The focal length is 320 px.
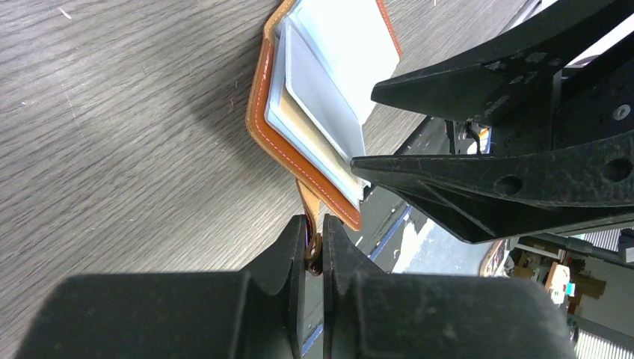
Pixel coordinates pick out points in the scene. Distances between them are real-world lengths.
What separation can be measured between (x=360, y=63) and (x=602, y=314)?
4305 mm

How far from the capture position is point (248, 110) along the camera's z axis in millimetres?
134

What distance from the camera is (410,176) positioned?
0.16 metres

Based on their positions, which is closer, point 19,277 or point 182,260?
point 19,277

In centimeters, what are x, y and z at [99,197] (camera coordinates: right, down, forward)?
(-8.6, 0.7, 12.6)

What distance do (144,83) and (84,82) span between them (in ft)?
0.07

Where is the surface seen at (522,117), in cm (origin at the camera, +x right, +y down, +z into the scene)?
(10.9, -3.3, 16.9)

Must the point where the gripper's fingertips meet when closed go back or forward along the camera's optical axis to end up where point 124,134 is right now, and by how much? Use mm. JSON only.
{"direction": "back", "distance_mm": 21}

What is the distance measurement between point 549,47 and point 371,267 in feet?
0.42

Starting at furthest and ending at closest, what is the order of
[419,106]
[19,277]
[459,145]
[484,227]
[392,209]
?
[459,145]
[392,209]
[419,106]
[484,227]
[19,277]

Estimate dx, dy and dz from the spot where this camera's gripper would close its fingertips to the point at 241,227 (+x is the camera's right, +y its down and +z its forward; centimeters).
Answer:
(-3.9, 0.8, 3.1)

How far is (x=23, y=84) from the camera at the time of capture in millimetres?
104

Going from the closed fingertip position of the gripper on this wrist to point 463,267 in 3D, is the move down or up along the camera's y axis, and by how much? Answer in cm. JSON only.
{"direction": "down", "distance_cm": 12.4}

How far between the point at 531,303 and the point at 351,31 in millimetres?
200

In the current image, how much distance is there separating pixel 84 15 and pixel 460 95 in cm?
17.3

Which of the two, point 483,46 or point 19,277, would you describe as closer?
point 19,277

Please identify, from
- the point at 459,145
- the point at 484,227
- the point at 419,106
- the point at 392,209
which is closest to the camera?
the point at 484,227

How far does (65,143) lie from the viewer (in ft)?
0.38

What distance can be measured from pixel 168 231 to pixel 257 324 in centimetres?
11.8

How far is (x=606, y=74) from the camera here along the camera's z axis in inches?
5.04

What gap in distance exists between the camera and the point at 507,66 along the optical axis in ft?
0.49

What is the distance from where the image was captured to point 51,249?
0.387 ft

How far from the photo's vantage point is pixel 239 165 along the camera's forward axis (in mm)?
172

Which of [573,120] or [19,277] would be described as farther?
[573,120]

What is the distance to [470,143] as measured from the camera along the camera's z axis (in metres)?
0.41

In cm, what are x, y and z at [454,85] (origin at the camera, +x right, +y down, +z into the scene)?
(7.3, -5.0, 17.1)

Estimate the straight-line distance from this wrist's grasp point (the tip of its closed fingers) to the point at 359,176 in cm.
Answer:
4.4
